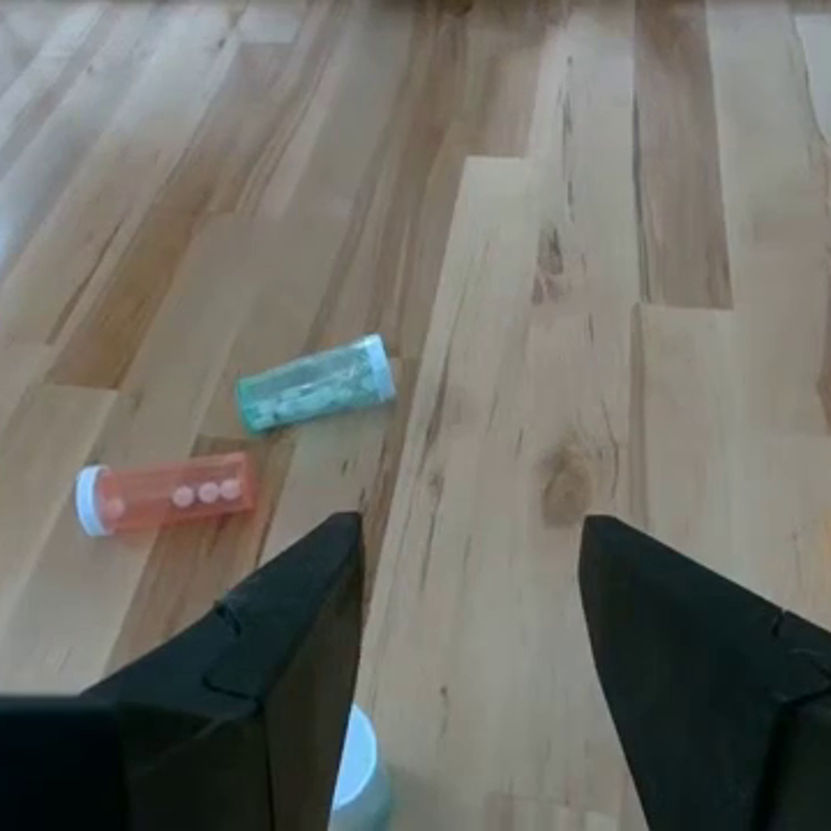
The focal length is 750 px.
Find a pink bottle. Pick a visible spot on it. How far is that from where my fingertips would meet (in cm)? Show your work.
Where the fingertips would meet: at (487, 552), depth ≈ 11.0 cm
Pink bottle: at (167, 495), depth ≈ 28.3 cm
Ahead = object depth − fingertip depth = 28.3 − 11.0 = 17.3 cm
Right of the fingertips ≈ -10.5 cm
Down from the fingertips ≈ 0.9 cm
Total distance = √(ahead² + right² + down²) = √(17.3² + (-10.5)² + 0.9²) = 20.3 cm
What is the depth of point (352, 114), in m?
0.43
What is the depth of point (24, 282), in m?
0.37
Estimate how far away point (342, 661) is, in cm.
8.5
